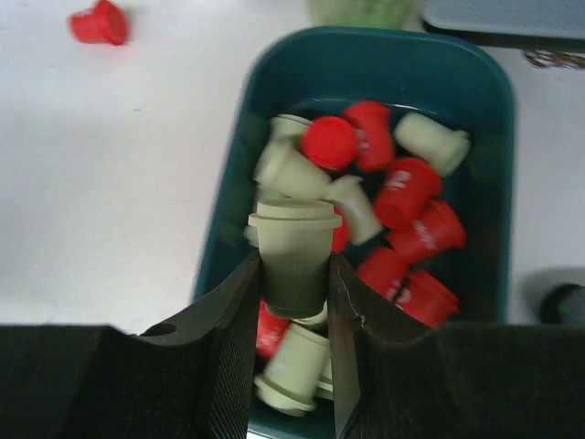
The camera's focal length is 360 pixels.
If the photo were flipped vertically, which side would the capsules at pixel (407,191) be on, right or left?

right

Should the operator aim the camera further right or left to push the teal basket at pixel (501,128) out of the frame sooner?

left

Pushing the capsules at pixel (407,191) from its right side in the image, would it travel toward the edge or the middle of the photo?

the middle

